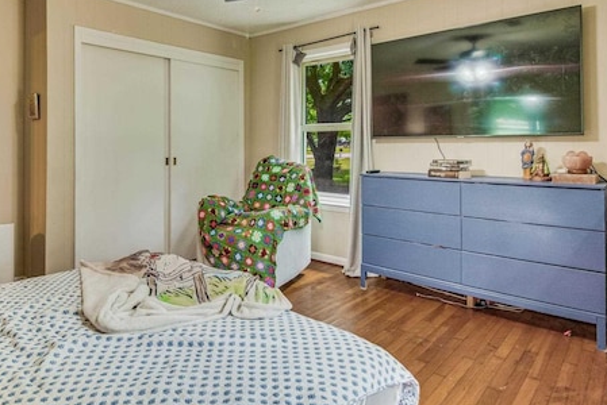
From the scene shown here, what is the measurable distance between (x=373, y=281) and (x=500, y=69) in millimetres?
1939

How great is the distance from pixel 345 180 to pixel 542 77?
1933 mm

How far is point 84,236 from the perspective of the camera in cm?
335

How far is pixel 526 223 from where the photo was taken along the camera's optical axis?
9.34 ft

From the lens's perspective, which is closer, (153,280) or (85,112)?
(153,280)

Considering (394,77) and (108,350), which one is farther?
(394,77)

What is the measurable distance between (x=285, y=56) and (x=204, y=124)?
1.09 m

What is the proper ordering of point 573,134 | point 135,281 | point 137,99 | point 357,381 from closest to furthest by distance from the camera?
point 357,381 < point 135,281 < point 573,134 < point 137,99

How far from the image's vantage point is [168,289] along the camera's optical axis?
1782mm

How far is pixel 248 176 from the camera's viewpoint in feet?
15.9

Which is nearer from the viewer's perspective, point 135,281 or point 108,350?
point 108,350

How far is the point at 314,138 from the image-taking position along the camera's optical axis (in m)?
4.57

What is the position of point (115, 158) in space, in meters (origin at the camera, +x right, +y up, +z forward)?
(-1.63, 0.38, 3.52)

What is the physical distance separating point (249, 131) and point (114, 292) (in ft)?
11.0

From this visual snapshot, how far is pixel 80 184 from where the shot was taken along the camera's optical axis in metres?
3.28

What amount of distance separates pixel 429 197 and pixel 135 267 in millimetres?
2121

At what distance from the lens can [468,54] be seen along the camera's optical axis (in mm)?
3282

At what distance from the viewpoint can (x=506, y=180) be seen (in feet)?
9.84

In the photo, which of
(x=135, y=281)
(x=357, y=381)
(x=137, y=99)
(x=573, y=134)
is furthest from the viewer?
(x=137, y=99)

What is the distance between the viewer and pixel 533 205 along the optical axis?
2.81 m

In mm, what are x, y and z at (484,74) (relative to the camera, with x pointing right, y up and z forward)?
(1312, 942, 3232)

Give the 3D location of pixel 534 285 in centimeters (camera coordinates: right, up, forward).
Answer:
(142, -51, 285)

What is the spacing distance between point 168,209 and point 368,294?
1.98m
